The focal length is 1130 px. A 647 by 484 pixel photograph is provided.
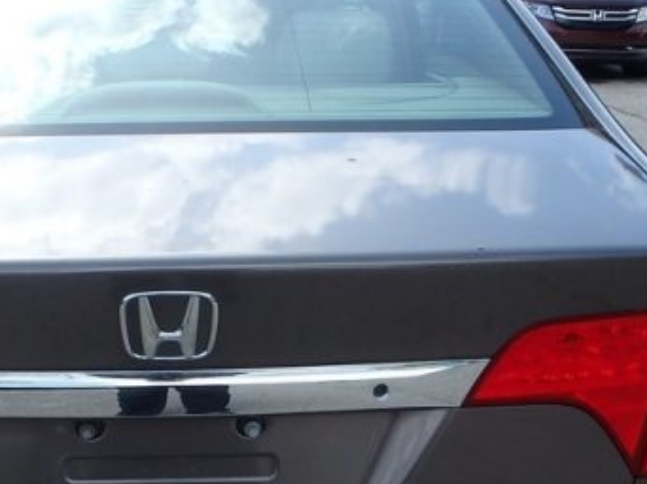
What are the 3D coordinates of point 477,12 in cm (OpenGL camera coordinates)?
(33, 49, -260)

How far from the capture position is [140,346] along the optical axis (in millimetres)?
1463

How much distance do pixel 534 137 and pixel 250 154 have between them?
522 millimetres

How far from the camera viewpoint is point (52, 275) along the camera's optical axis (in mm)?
1450

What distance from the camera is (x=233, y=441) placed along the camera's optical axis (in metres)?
1.51

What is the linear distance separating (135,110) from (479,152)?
607 millimetres

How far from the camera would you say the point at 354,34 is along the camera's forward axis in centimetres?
249

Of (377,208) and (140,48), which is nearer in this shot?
(377,208)

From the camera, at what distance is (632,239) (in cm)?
168

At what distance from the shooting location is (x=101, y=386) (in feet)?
4.76

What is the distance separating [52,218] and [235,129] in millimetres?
482

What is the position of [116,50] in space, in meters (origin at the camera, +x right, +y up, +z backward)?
(-0.41, 0.38, -2.27)

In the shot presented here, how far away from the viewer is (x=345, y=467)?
155cm

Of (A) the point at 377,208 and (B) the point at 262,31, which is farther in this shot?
(B) the point at 262,31

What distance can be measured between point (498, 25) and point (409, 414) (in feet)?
4.05

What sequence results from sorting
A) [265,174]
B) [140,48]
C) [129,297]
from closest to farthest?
[129,297] → [265,174] → [140,48]

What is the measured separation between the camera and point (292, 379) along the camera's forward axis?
1.50 m

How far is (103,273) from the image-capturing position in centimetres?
146

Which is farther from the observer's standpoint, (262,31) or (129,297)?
(262,31)

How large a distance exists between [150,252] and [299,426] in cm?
31

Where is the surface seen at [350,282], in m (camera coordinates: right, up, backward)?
(0.03, -0.05, -1.52)

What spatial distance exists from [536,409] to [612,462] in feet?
0.50

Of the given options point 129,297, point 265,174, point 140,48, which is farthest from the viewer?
point 140,48
